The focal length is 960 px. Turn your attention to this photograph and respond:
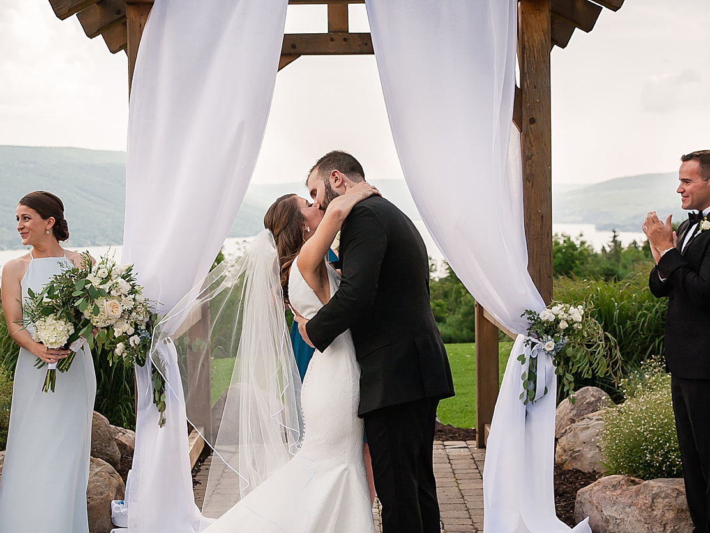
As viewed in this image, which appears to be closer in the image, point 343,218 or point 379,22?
point 343,218

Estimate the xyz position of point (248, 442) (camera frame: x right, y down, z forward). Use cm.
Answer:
(-50, 81, 443)

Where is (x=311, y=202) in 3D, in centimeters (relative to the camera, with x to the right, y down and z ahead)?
(-19, -28, 425)

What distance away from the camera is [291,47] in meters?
5.89

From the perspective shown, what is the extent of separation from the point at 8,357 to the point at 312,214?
4068 mm

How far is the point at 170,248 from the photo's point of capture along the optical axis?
501 centimetres

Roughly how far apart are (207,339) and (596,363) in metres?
2.18

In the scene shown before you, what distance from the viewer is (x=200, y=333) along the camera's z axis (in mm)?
4975

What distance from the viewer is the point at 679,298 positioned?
457 cm

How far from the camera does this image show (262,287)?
4.53m

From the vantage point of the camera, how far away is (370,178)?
13.0 meters

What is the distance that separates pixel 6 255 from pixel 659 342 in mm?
8755

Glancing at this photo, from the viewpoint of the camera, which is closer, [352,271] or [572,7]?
[352,271]

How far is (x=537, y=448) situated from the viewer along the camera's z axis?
5.10 metres

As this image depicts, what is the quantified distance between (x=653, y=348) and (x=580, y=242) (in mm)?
4763

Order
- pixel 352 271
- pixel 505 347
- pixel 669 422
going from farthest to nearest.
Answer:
pixel 505 347 > pixel 669 422 > pixel 352 271

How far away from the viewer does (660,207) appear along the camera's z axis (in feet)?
55.5

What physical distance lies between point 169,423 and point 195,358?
1.23 ft

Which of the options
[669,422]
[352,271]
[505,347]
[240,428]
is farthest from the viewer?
[505,347]

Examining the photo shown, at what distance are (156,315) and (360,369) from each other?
1.56m

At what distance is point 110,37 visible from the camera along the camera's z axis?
5.95 m

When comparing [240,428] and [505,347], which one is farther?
[505,347]

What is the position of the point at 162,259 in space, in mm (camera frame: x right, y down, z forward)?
(-1007, -39, 5004)
